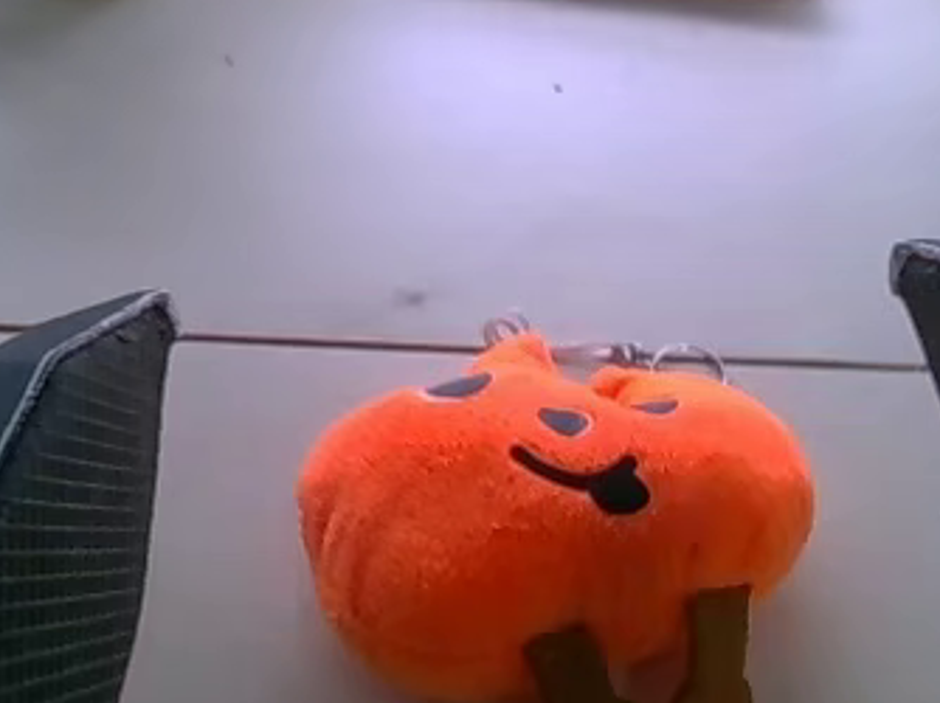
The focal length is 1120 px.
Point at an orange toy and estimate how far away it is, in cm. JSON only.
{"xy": [524, 530], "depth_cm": 18.3}
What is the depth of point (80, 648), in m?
0.076
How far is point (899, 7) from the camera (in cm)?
39.8
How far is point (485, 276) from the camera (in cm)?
28.6
